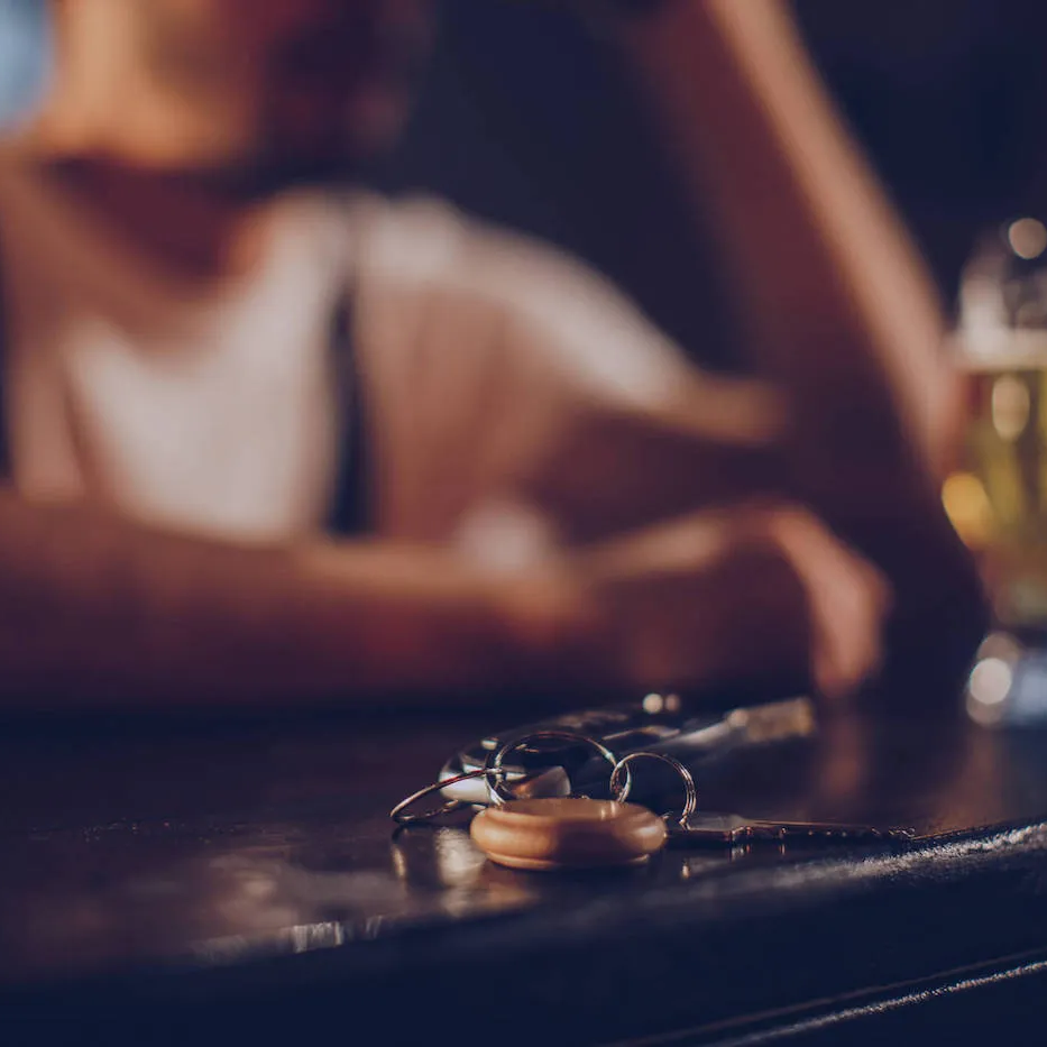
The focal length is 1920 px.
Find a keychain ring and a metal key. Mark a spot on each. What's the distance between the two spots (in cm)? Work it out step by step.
Keychain ring: pixel (520, 742), depth ≈ 36.4 cm
Metal key: pixel (771, 830), depth ≈ 35.1 cm
Difference in the image plane ≈ 4.8 cm
Depth difference = 36.4 - 35.1 = 1.3 cm
Distance = √(difference in the image plane² + depth difference²) = √(4.8² + 1.3²) = 5.0 cm
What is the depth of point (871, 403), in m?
0.707
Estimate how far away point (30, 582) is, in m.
0.486
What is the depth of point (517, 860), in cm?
33.3
